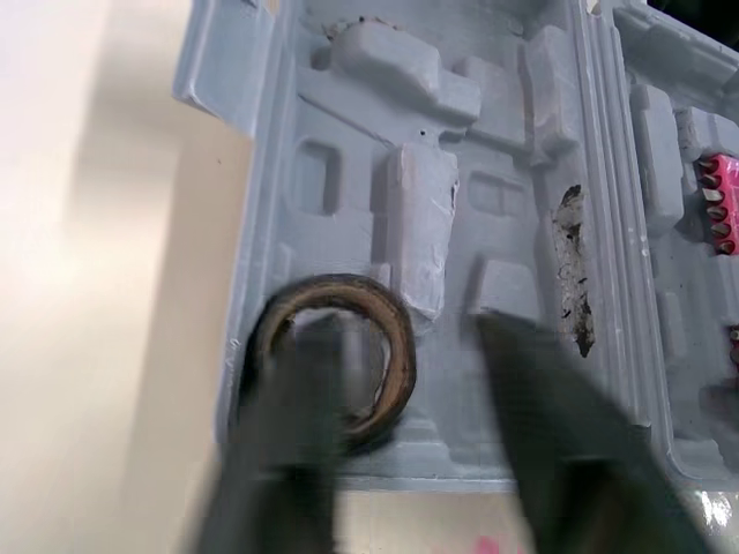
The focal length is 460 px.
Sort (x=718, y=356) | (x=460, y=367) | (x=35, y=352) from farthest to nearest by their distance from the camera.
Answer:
(x=718, y=356) → (x=460, y=367) → (x=35, y=352)

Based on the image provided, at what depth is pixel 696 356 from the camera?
168 millimetres

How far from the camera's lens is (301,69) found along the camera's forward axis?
0.438ft

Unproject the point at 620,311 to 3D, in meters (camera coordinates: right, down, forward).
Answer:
(0.076, 0.010, 0.139)

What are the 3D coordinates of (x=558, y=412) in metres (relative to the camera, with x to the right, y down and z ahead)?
(0.027, 0.020, 0.067)

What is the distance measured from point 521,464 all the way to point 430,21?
15.5 cm

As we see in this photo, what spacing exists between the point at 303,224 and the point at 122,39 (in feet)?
0.244

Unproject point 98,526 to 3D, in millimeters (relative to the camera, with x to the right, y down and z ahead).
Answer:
(-58, 52, 95)

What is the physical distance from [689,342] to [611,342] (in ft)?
0.182

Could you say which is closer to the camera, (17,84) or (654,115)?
(17,84)

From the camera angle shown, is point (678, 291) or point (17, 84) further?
point (678, 291)

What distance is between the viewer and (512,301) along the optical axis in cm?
14.0

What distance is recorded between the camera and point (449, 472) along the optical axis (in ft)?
0.364

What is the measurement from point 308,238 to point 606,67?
5.29 inches

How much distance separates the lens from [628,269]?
14.5 centimetres

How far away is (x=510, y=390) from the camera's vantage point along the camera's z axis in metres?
0.079

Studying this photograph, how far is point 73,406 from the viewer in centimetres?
9.9

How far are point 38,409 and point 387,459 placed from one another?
7.7cm

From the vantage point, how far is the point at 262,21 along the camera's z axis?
4.47 inches

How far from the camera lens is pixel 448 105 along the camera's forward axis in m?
0.143

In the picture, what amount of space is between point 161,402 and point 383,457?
0.175 ft

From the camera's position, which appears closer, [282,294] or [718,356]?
[282,294]

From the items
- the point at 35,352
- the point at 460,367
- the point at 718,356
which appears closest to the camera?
the point at 35,352
